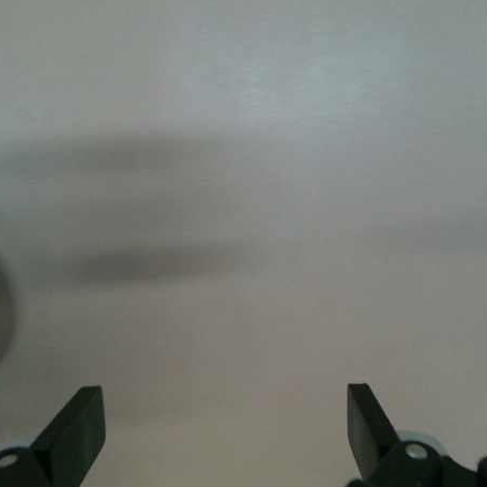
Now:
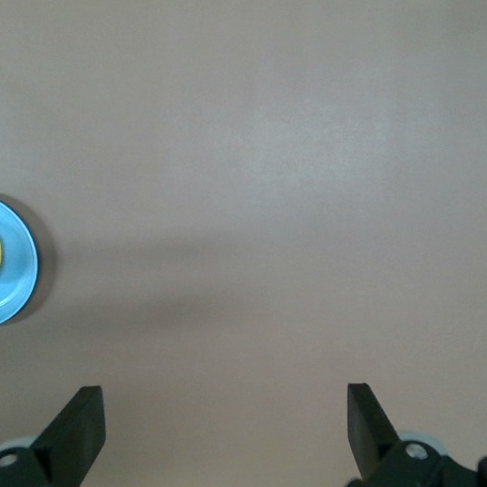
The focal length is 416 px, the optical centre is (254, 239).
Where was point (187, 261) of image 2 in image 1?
[210, 298]
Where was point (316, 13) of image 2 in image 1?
out of view
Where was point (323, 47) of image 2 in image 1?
out of view
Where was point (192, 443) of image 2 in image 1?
out of view
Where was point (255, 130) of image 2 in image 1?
[313, 98]
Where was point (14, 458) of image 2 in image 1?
on the gripper
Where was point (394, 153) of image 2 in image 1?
out of view
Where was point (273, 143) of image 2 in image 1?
[341, 120]
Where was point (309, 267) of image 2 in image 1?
[385, 299]
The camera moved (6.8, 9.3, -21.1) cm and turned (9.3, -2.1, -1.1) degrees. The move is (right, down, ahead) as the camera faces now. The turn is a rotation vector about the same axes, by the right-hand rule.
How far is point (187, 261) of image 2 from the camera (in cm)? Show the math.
In image 1: (210, 298)
Lens distortion: small
Corrected for the turn = (210, 298) rotated by (-9.3, 2.1, 1.1) degrees = (222, 368)
Disparity in y = 368 - 261 = 107 px
Pixels from centre = 368 - 239 = 129 px
Depth = (focal length * move down - pixels from centre * move ahead) / disparity = (416 * 9.3 - 129 * (-21.1)) / 107 = (3868.8 - (-2721.9)) / 107 = 6590.7 / 107 = 61.6 cm
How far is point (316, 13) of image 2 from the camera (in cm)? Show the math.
In image 1: out of view, so can't triangulate
Depth by eye: about 57.8 cm
